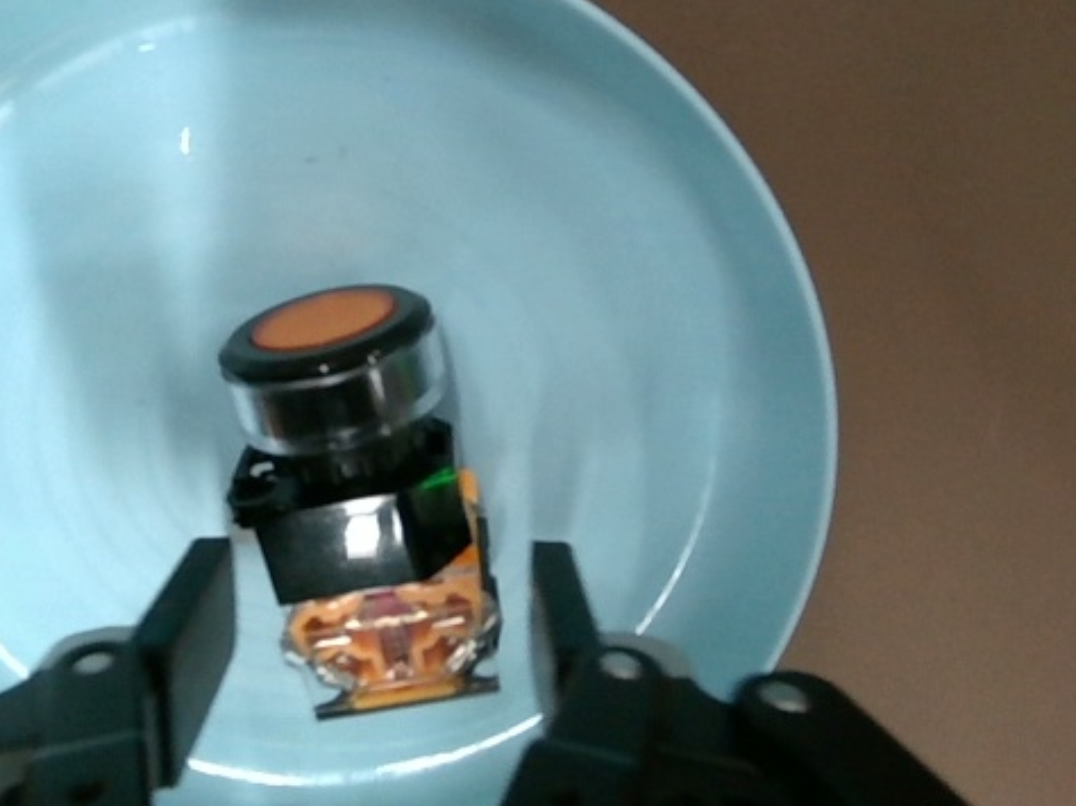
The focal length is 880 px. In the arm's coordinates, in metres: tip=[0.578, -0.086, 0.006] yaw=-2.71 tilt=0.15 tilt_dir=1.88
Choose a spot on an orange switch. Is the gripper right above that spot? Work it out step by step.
Orange switch: pixel (348, 468)
Where the gripper would land: (378, 614)
Gap right in the picture: about -0.002 m
Gap up in the picture: about 0.039 m
Picture right, in the arm's axes = (cos(yaw), sin(yaw)) = (cos(-2.71), sin(-2.71)) = (-0.908, -0.418)
Picture up, in the arm's axes = (-sin(yaw), cos(yaw)) = (0.418, -0.908)
Move = gap right * picture right + gap up * picture up = -0.002 * (-0.908, -0.418) + 0.039 * (0.418, -0.908) = (0.018, -0.035) m
Target = tip + move = (0.578, -0.086) + (0.018, -0.035) = (0.596, -0.121) m
Distance to move = sqrt(0.018^2 + (-0.035)^2) = 0.039 m
Lined up (within 0.02 m)? 0.039 >= 0.02, so no
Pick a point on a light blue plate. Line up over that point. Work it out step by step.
Light blue plate: pixel (39, 182)
Where the gripper would land: (378, 614)
Gap right in the picture: about -0.056 m
Gap up in the picture: about 0.082 m
Picture right, in the arm's axes = (cos(yaw), sin(yaw)) = (cos(-2.71), sin(-2.71)) = (-0.908, -0.418)
Picture up, in the arm's axes = (-sin(yaw), cos(yaw)) = (0.418, -0.908)
Move = gap right * picture right + gap up * picture up = -0.056 * (-0.908, -0.418) + 0.082 * (0.418, -0.908) = (0.085, -0.051) m
Target = tip + move = (0.578, -0.086) + (0.085, -0.051) = (0.663, -0.137) m
Distance to move = sqrt(0.085^2 + (-0.051)^2) = 0.099 m
Lined up before moving (within 0.02 m)? 0.099 >= 0.02, so no
